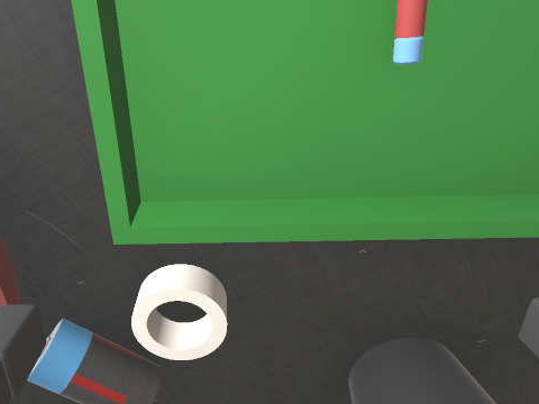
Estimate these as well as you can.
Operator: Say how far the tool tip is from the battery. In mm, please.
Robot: 143 mm
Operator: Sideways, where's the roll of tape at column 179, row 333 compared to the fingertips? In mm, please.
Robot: 36 mm to the left
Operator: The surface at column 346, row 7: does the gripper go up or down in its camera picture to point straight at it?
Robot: up
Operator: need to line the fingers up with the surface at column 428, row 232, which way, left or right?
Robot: right
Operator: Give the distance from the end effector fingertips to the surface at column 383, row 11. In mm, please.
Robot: 120 mm
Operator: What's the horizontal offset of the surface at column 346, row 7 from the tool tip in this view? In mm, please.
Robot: 32 mm to the right
